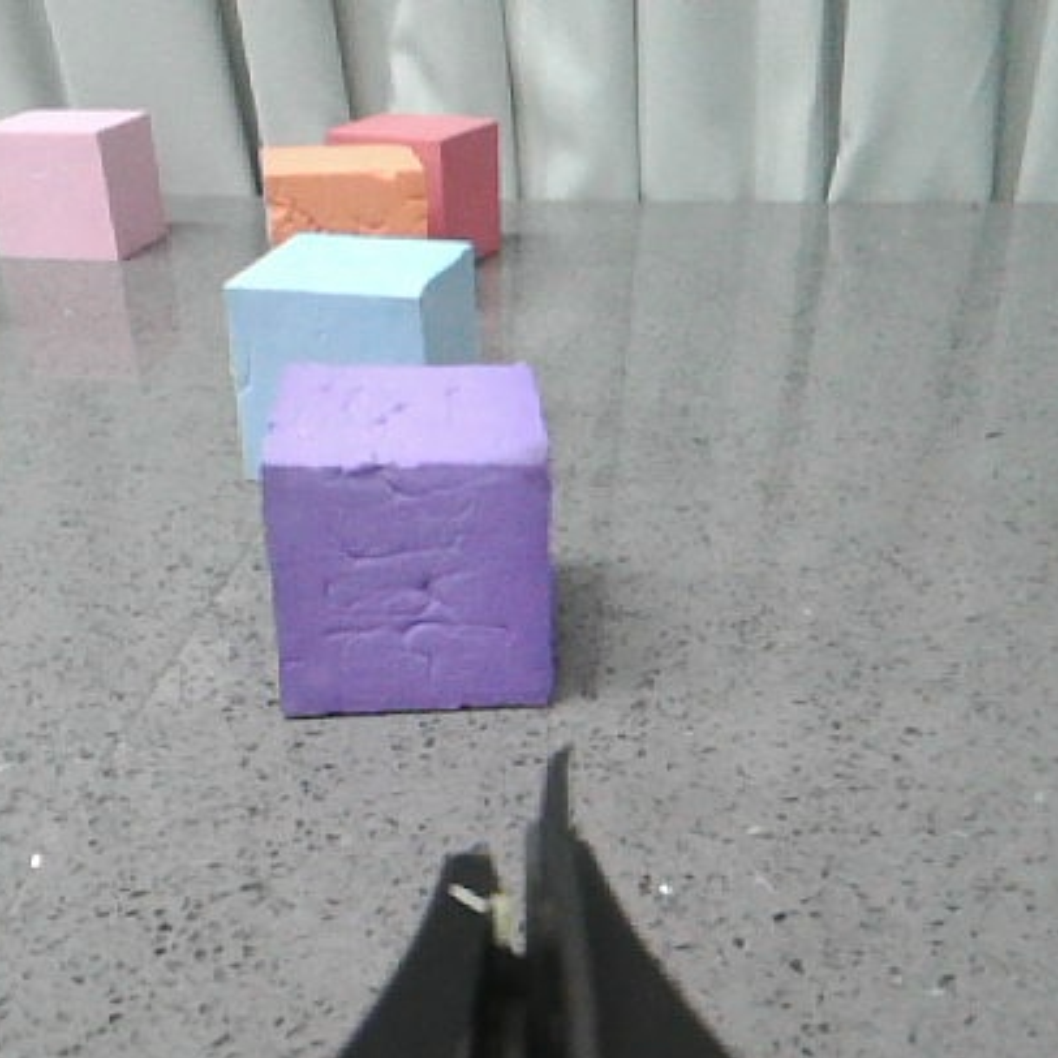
Would panning the wrist camera slightly left bring the smoother block @ (329, 298) nearer the image centre?
yes
Would the smoother block @ (329, 298) have to move leftward in the picture to reach its centre?
no
